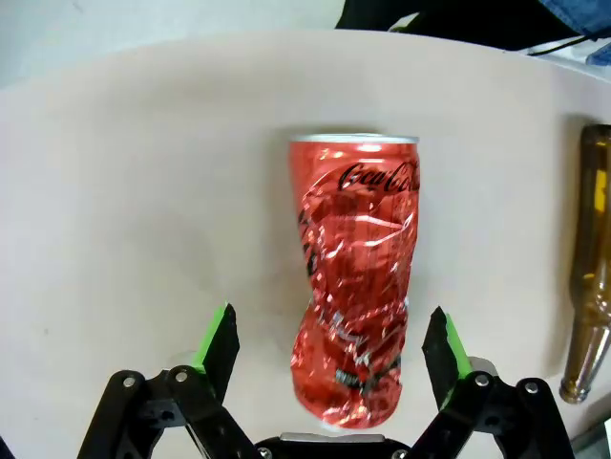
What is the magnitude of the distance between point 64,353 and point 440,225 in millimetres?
217

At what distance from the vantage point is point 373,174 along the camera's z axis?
0.114 meters

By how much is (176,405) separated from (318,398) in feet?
0.210

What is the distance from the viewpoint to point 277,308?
0.161 m

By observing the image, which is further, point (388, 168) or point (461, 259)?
point (461, 259)

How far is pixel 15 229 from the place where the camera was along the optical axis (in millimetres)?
137

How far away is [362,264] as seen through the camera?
0.394 ft

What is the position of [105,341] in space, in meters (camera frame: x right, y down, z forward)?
(-0.111, 0.051, 0.158)

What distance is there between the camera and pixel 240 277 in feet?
0.508

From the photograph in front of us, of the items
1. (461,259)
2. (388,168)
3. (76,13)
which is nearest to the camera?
(388,168)

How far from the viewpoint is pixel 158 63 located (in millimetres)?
125

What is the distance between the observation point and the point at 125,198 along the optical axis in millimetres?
140

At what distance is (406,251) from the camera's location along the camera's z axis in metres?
0.125

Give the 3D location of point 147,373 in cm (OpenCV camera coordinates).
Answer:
(-9.0, 6.9, 16.4)

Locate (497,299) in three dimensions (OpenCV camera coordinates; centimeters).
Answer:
(10.1, 2.9, 16.8)

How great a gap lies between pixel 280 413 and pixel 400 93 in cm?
17.5

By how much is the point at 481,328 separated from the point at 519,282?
0.110ft

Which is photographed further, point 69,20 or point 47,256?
point 69,20

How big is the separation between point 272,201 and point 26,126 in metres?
0.136

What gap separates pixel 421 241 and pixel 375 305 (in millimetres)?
48

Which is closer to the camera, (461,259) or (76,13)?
(461,259)

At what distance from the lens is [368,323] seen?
4.95 inches

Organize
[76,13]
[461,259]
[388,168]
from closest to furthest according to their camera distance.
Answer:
[388,168] < [461,259] < [76,13]
